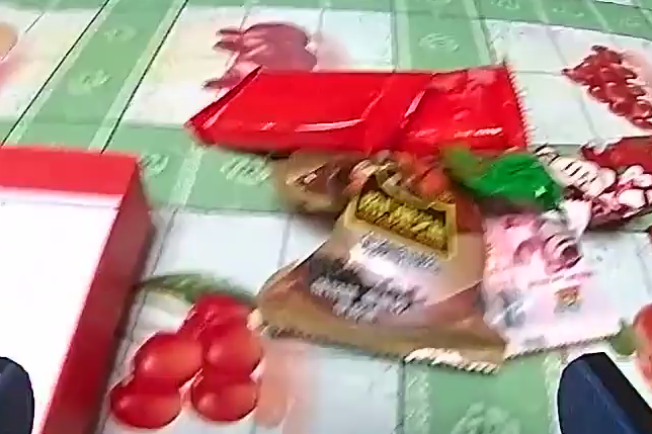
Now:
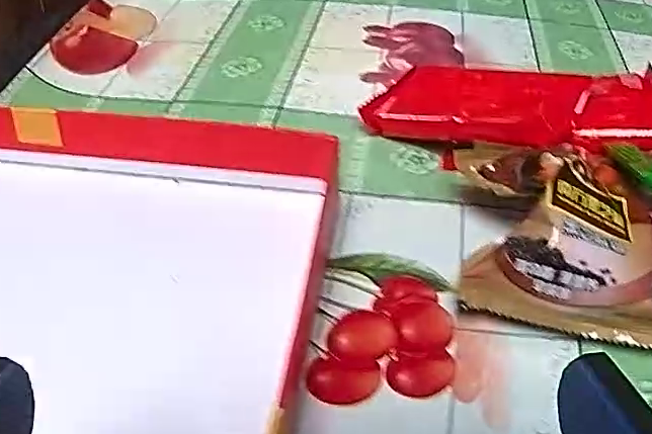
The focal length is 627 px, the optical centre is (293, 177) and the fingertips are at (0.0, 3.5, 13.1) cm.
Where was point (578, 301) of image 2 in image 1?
[386, 322]
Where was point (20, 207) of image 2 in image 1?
out of view
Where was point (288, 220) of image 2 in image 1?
[80, 242]
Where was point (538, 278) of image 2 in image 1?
[339, 299]
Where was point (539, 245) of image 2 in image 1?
[338, 264]
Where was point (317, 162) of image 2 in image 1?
[123, 181]
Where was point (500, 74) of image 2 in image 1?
[340, 76]
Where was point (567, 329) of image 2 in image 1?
[383, 349]
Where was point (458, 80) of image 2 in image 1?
[294, 85]
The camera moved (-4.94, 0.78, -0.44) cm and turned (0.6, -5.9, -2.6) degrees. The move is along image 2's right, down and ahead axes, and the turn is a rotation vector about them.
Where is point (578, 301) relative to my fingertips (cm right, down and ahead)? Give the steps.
Same point in image 1: (386, 322)
Lens distortion: too large to triangulate
Estimated depth ≈ 19.4 cm
Right of the camera ≈ 9.7 cm
Down from the camera ≈ 4.2 cm
From the fingertips = (right, down, depth) − fingertips = (9.7, 4.2, 19.4) − (0.0, 3.5, 13.1) = (9.7, 0.7, 6.3) cm
Is that point where the fingertips would close? no
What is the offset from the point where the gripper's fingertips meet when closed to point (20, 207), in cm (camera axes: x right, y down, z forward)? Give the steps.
Same point in image 1: out of view, so can't triangulate
Estimated depth ≈ 25.4 cm
Right of the camera ≈ -11.9 cm
Down from the camera ≈ 1.3 cm
From the fingertips = (right, down, depth) − fingertips = (-11.9, 1.3, 25.4) − (0.0, 3.5, 13.1) = (-11.9, -2.2, 12.3) cm
Is that point where the fingertips would close? no
